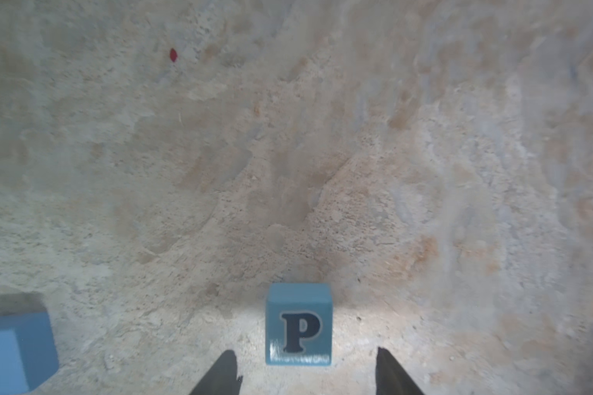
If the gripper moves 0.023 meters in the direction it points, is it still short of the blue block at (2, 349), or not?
no
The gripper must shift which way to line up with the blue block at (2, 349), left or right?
My answer: left.
